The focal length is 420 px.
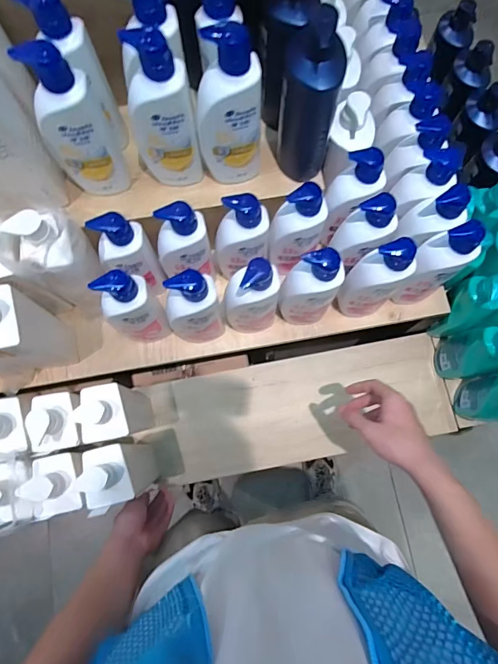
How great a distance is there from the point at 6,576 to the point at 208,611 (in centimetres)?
147.7

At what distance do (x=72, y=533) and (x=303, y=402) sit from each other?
1083 millimetres

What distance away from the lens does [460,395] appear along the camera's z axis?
801mm

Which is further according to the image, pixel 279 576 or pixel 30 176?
pixel 30 176

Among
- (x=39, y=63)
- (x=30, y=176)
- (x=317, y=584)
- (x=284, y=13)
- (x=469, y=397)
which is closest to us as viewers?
(x=317, y=584)

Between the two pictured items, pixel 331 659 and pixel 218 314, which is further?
pixel 218 314

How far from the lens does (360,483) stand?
141.2cm

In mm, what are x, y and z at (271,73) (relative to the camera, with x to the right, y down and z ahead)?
(30, -345, 560)

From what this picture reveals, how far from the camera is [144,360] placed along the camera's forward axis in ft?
2.350

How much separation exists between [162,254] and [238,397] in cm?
34.3

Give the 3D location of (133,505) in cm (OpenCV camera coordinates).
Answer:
(-18.5, 27.7, 67.0)

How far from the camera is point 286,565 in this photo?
0.376 metres

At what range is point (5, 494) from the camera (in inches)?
22.19

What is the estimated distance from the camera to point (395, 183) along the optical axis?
2.129 ft

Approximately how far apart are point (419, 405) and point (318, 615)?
0.601 metres

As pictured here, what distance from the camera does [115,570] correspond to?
21.71 inches

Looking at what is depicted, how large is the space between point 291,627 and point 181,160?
0.533 m

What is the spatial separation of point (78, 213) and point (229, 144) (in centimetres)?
24.4

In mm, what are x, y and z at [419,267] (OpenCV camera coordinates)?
(243, -92, 597)

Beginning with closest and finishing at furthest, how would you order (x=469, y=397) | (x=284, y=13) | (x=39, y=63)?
(x=39, y=63) < (x=284, y=13) < (x=469, y=397)

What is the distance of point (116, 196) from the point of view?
2.077 feet

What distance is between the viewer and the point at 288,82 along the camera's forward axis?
1.637 ft

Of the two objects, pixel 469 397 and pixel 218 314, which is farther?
pixel 469 397
